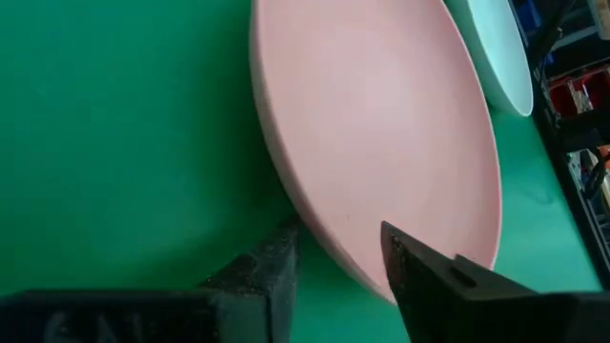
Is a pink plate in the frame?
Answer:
yes
